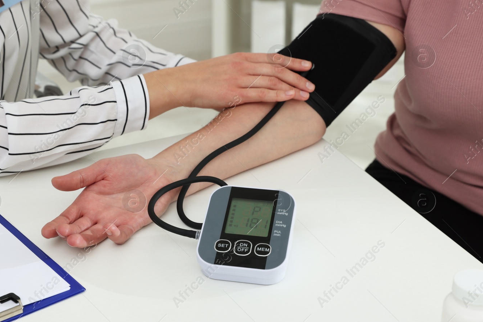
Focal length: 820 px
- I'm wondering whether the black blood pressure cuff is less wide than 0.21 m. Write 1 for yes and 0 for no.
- 1
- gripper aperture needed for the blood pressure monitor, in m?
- 0.106 m
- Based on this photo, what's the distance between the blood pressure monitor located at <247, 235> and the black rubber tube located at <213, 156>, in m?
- 0.180 m
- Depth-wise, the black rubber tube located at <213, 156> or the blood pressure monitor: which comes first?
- the blood pressure monitor
